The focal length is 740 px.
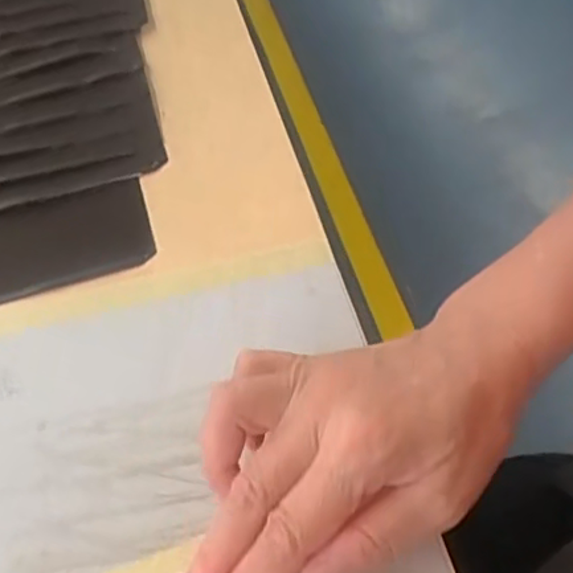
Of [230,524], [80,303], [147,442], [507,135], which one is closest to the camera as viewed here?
[230,524]

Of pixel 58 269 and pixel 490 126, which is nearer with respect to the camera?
pixel 58 269

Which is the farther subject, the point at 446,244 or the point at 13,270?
the point at 446,244

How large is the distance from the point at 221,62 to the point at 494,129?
1.217 m

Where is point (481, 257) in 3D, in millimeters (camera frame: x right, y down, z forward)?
(432, -65, 1643)

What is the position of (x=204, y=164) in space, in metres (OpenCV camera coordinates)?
(-0.049, -0.073, 0.441)

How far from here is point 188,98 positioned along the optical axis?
474mm

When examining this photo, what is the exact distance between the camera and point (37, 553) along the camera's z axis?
1.019ft

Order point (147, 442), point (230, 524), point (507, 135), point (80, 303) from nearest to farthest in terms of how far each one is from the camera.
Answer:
point (230, 524)
point (147, 442)
point (80, 303)
point (507, 135)

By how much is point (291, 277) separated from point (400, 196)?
4.199ft

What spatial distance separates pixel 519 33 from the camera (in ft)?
5.527

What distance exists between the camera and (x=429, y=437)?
0.271 meters

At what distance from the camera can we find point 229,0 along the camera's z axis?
54.2 cm

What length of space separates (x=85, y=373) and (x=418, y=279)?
1323mm

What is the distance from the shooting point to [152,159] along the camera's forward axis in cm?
43.9

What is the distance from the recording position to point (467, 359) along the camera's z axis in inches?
11.63

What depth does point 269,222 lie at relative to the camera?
40.8 cm

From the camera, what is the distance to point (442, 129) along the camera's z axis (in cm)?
160.1

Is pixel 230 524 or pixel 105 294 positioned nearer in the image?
pixel 230 524

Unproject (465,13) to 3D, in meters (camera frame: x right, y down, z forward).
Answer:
(0.404, -0.617, 1.667)

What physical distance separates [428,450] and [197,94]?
298 mm

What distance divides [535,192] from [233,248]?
1381 mm

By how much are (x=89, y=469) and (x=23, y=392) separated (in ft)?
0.184
